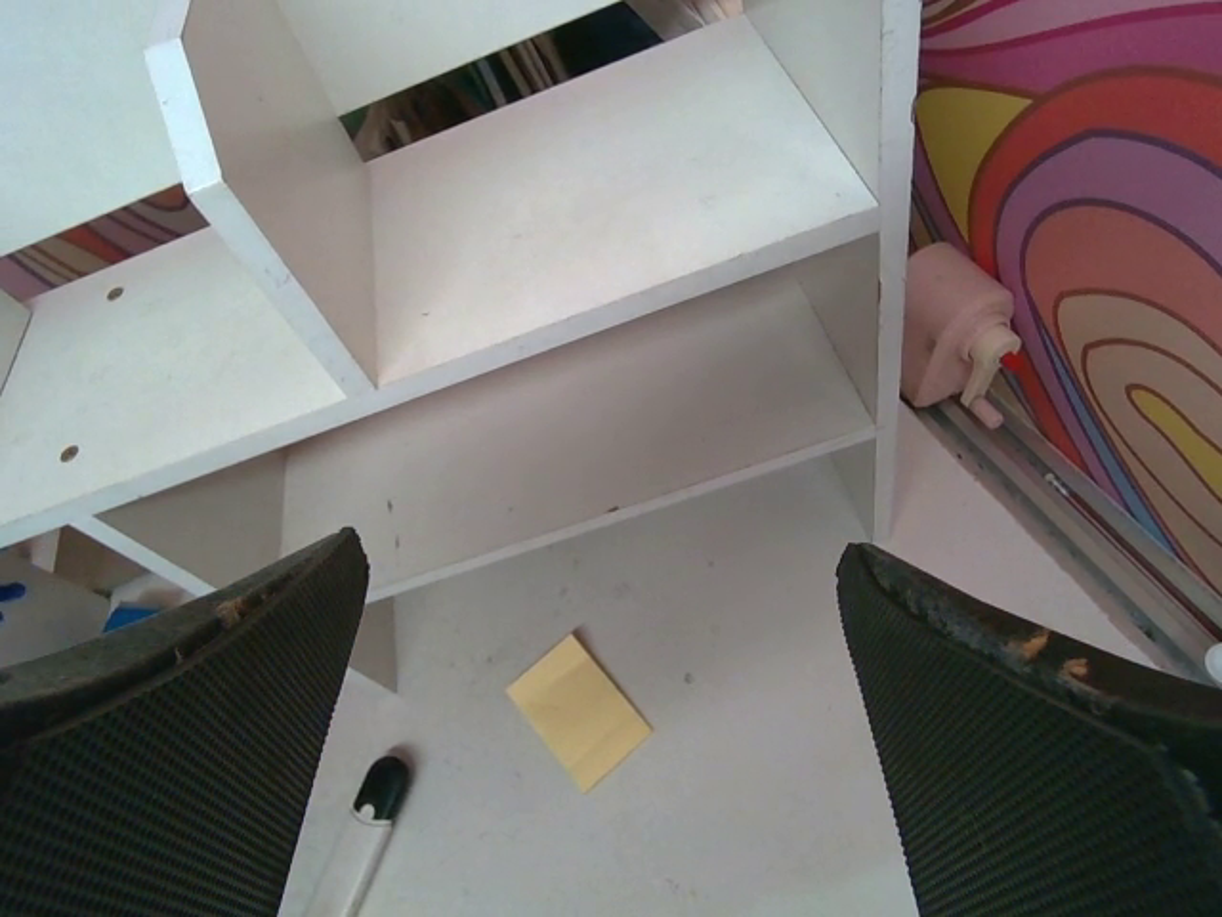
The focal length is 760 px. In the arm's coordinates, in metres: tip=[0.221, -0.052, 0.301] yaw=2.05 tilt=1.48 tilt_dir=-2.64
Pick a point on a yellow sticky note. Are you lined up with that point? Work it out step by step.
Yellow sticky note: pixel (566, 696)
Going straight down, the gripper lands at: (768, 818)
Offset right in the image ≈ -0.109 m
Offset up in the image ≈ 0.069 m
Image right, in the arm's axes = (cos(yaw), sin(yaw)) = (cos(2.05), sin(2.05)) = (-0.461, 0.887)
Image up, in the arm's axes = (-sin(yaw), cos(yaw)) = (-0.887, -0.461)
Move = offset right × image right + offset up × image up = -0.109 × (-0.461, 0.887) + 0.069 × (-0.887, -0.461) = (-0.011, -0.128) m
New position = tip + move = (0.221, -0.052) + (-0.011, -0.128) = (0.210, -0.180) m
Distance to move = √((-0.011)² + (-0.128)²) = 0.128 m
Lined up (within 0.02 m)? 0.128 ≥ 0.02, so no
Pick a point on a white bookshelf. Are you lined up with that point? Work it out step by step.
White bookshelf: pixel (604, 304)
Going straight down, the gripper lands at: (768, 818)
Offset right in the image ≈ -0.014 m
Offset up in the image ≈ 0.121 m
Image right, in the arm's axes = (cos(yaw), sin(yaw)) = (cos(2.05), sin(2.05)) = (-0.461, 0.887)
Image up, in the arm's axes = (-sin(yaw), cos(yaw)) = (-0.887, -0.461)
Move = offset right × image right + offset up × image up = -0.014 × (-0.461, 0.887) + 0.121 × (-0.887, -0.461) = (-0.101, -0.068) m
New position = tip + move = (0.221, -0.052) + (-0.101, -0.068) = (0.120, -0.120) m
Distance to move = √((-0.101)² + (-0.068)²) = 0.122 m
Lined up (within 0.02 m)? 0.122 ≥ 0.02, so no
